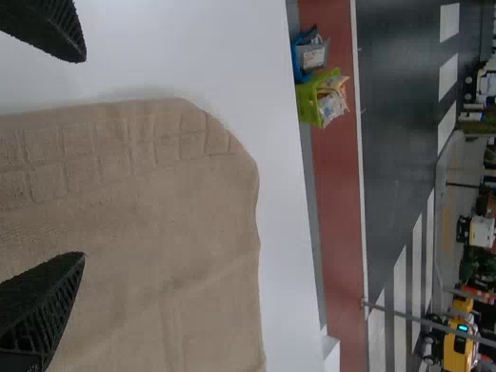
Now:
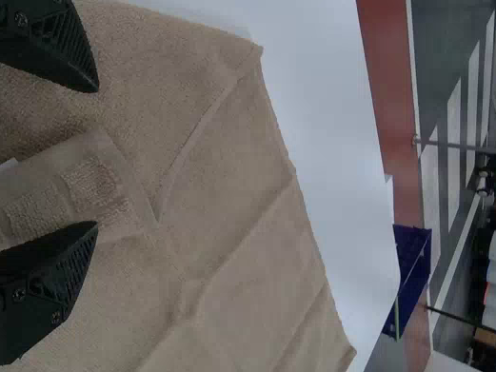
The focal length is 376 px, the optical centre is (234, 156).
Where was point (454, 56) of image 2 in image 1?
[400, 225]
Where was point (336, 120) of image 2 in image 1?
[293, 345]
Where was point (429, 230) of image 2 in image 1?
out of view
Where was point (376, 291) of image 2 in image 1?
out of view
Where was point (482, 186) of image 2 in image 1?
[428, 352]
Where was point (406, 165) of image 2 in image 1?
[353, 326]
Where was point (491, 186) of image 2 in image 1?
[437, 354]
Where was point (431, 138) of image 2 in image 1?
[378, 302]
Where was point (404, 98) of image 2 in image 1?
[354, 261]
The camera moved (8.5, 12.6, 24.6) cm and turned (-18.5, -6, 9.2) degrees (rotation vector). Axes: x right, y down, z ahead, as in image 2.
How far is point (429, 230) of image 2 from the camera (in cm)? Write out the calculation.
Same point in image 1: out of view, so can't triangulate
Estimated depth ≈ 211.6 cm
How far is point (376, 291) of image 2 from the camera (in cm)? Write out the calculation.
Same point in image 1: out of view, so can't triangulate
Estimated depth ≈ 65.9 cm
